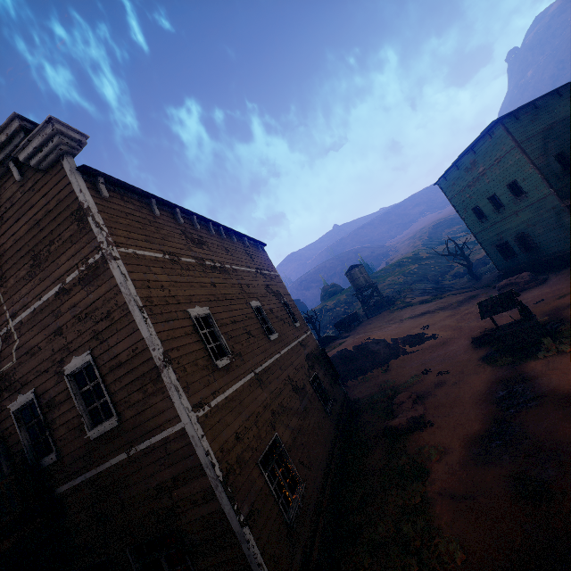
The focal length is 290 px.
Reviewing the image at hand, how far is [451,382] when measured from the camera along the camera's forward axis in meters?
13.0

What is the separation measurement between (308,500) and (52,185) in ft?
33.0

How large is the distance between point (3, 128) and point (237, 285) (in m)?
7.48

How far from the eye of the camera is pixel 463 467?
7.88m

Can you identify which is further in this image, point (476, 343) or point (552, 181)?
point (552, 181)

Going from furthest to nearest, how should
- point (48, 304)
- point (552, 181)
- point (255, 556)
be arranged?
point (552, 181) → point (48, 304) → point (255, 556)

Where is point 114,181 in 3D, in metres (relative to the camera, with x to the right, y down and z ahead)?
(-4.37, -2.66, 7.30)

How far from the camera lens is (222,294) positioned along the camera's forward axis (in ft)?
31.6

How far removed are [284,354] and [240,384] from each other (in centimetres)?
398

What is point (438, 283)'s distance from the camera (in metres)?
42.9

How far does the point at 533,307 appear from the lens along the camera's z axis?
16.5 metres

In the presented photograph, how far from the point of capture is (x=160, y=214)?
29.2 ft

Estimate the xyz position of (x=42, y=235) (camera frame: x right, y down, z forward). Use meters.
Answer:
(-5.72, -1.19, 6.72)

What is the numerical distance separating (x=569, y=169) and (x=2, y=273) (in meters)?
29.6

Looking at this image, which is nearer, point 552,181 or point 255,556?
point 255,556

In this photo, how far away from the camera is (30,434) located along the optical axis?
274 inches

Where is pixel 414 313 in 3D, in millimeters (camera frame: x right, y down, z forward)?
(12608, 2749, 27922)

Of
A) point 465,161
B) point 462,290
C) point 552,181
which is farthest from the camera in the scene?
point 462,290

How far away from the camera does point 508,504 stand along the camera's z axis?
6.21 m

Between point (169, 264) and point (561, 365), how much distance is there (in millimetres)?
13253

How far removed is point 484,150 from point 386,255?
58209 millimetres

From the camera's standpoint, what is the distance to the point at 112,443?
608 cm

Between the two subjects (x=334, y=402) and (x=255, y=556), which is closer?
(x=255, y=556)
